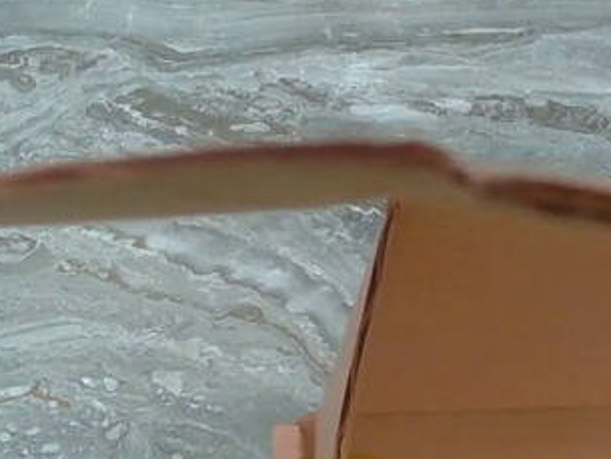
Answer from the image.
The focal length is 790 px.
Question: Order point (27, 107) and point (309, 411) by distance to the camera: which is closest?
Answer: point (309, 411)

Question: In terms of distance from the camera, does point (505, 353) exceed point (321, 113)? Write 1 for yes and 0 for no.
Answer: 0

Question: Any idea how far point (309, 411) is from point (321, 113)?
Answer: 16.8 centimeters

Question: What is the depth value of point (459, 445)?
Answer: 13.6 centimeters

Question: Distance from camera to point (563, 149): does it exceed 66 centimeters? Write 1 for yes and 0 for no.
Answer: 0

